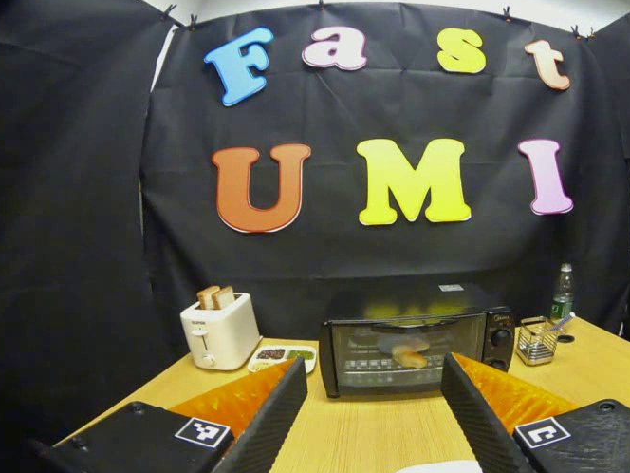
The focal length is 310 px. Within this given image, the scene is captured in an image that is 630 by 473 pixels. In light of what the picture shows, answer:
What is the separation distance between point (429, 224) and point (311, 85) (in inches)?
24.81

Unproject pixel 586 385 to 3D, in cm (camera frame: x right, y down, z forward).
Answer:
(46.2, 32.1, 31.2)

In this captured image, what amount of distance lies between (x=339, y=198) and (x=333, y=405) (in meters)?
0.619

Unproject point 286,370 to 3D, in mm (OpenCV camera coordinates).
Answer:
(-17, 73, 133)

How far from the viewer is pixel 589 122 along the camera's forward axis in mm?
655

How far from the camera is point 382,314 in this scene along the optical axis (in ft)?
1.516

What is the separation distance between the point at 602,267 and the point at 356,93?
1081 mm

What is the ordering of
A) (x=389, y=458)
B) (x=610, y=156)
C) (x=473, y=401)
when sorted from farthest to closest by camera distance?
(x=610, y=156), (x=389, y=458), (x=473, y=401)

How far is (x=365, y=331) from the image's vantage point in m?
0.453

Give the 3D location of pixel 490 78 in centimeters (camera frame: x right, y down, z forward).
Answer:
(56.6, -62.4, 77.5)

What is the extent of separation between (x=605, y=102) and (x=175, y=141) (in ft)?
5.047

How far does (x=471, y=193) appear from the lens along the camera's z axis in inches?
31.79

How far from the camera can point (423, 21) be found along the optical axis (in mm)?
798

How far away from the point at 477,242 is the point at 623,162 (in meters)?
0.705

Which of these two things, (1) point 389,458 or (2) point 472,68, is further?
(2) point 472,68

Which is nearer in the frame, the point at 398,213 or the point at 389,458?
the point at 389,458

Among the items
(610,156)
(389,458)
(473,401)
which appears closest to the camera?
(473,401)

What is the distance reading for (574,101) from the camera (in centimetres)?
65.8

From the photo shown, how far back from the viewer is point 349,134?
0.868m

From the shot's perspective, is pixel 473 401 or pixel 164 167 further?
pixel 164 167

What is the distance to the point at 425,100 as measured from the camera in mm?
826

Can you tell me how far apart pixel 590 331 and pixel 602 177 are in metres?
0.611

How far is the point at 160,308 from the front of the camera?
34.26 inches
